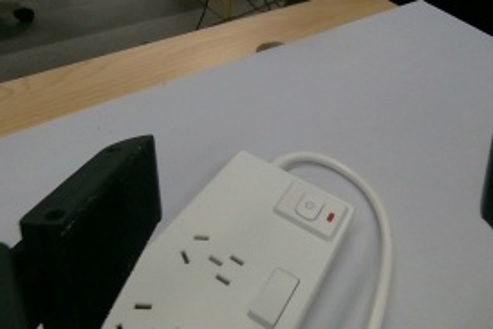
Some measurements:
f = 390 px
In this photo, of the power strip at (223, 282) and the square power button at (306, 206), the more distant one is the square power button.
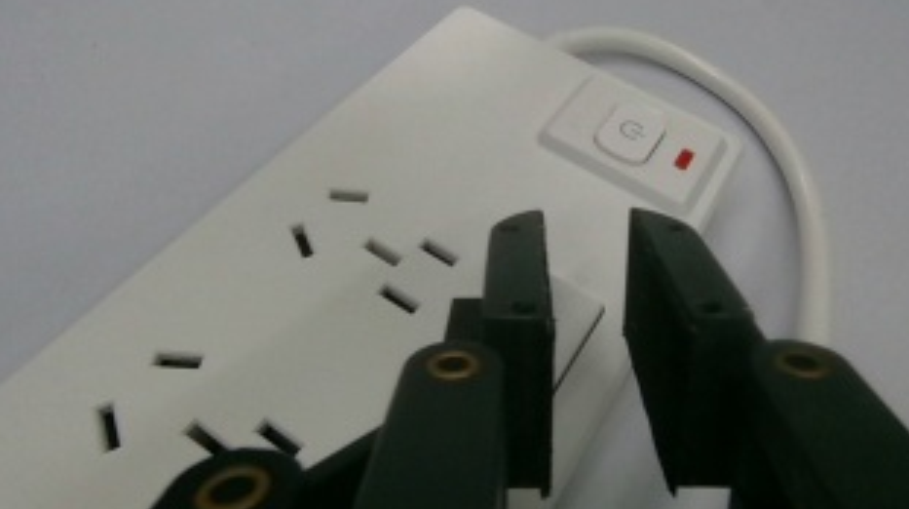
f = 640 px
In this photo, of the power strip at (244, 349) and the power switch at (629, 133), the more distant one is the power switch.
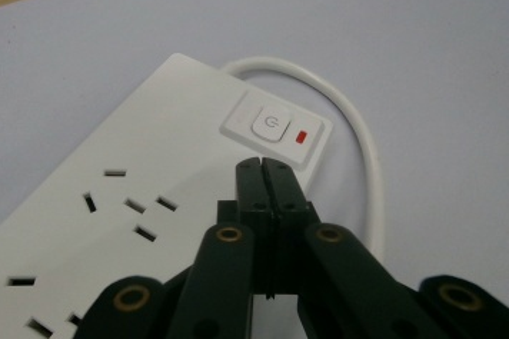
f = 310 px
In this photo, of the power strip at (109, 223) and the small red indicator at (300, 136), the more distant one is the small red indicator.
